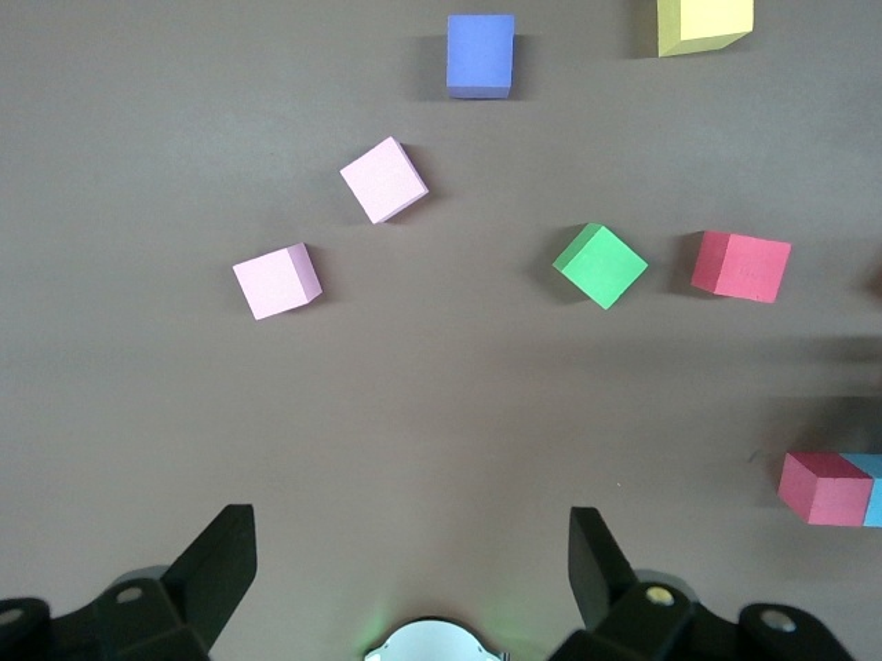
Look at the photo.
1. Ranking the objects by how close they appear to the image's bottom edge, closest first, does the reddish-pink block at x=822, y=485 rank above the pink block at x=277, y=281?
Yes
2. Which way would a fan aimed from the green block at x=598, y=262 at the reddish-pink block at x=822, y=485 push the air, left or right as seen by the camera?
Right
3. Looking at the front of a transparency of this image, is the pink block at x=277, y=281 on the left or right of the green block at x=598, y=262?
Left
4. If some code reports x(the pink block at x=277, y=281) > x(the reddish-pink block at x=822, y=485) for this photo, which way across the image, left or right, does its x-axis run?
Left
